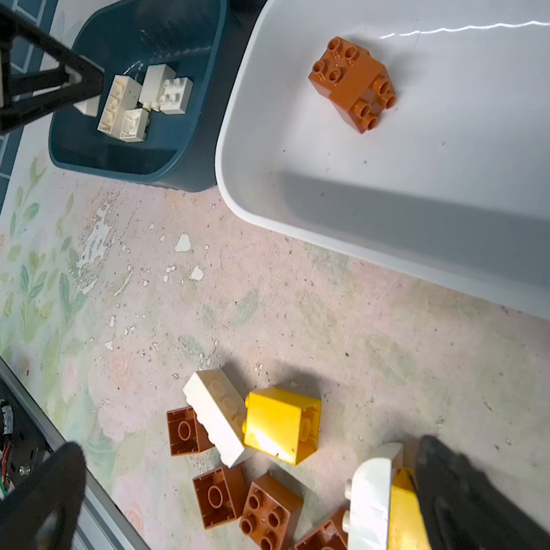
(1) From the camera's view, does putting your hand on the left side of the brown lego at <348, 76> and pushing move the brown lego at <348, 76> toward the brown square plastic brick at <221, 486>?
Solution: no
(2) A vertical partition drawn in the image halfway between the brown square plastic brick at <221, 486> and the brown lego at <348, 76> splits the picture in two. Which part holds the brown square plastic brick at <221, 486>: left or right?
Solution: left
(3) Which side of the photo, top or bottom, should a crop start from so that the brown square plastic brick at <221, 486> disappears before the brown lego at <348, 76>?
Solution: bottom
(4) If your eyes travel up the frame, which of the brown lego at <348, 76> or the brown square plastic brick at <221, 486> is the final one they meet?
Solution: the brown lego
